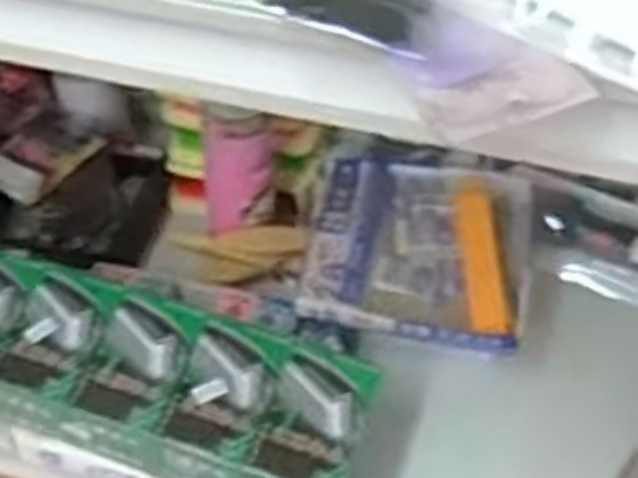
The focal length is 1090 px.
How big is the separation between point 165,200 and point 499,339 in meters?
0.330

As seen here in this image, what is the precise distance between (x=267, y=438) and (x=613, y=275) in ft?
1.194

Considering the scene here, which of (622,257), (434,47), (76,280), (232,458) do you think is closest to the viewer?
(434,47)

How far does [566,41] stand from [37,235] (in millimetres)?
605

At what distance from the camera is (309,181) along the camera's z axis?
3.009 ft

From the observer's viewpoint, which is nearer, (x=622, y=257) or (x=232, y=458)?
(x=232, y=458)

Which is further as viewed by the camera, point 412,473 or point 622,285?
point 622,285

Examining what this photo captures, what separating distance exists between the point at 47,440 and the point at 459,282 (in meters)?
0.319

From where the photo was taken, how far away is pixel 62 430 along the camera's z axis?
0.748 meters

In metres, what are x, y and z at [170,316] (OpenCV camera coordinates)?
(-0.106, 0.055, 0.775)

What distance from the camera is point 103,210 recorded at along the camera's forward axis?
92.3cm

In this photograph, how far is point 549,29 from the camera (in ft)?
1.321

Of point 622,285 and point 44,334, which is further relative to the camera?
point 622,285

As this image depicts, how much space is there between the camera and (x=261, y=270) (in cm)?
87.4

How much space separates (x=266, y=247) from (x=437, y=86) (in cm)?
48.2

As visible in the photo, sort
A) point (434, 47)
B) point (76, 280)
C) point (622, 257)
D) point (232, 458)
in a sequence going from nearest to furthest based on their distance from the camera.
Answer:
point (434, 47) → point (232, 458) → point (76, 280) → point (622, 257)

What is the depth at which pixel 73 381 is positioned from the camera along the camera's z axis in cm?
73.0

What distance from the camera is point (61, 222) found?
910 mm

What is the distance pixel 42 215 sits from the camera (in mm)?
902

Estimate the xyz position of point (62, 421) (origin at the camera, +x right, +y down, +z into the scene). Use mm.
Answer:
(-175, 125, 741)

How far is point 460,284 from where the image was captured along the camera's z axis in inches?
31.95

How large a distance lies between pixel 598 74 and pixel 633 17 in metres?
0.023

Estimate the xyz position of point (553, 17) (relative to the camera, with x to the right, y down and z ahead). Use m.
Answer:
(0.085, -0.081, 0.403)
